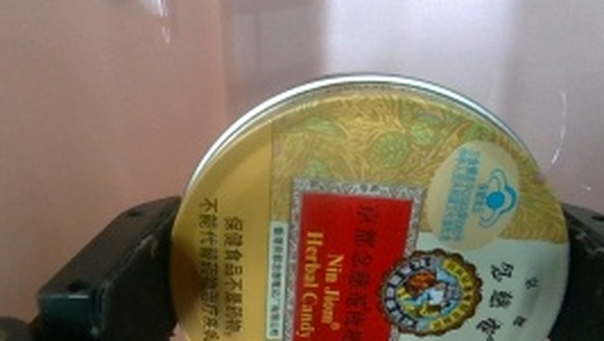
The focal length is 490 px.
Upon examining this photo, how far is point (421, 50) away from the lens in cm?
16.5

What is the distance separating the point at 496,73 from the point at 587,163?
0.045 m

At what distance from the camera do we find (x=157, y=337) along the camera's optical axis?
82 millimetres

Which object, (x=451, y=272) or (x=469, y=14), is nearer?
(x=451, y=272)

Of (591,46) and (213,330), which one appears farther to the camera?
(591,46)

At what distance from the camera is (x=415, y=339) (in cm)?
8.6

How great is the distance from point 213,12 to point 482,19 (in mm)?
89

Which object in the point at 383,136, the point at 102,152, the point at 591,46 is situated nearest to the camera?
the point at 383,136

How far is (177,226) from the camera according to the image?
83mm

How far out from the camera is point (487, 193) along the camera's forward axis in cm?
7.8

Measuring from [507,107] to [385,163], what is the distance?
0.353ft

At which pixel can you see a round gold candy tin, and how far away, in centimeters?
(374, 260), 8.2 centimeters

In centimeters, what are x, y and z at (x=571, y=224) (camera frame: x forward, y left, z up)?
(8.4, -4.7, -1.0)

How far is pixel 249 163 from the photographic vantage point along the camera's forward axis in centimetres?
7.8

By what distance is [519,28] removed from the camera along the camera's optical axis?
158 millimetres

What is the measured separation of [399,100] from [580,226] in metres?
0.040

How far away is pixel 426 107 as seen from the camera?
7.4 cm

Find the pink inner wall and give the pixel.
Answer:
(1, 84)

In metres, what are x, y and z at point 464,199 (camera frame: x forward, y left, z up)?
(0.078, -0.026, -0.005)
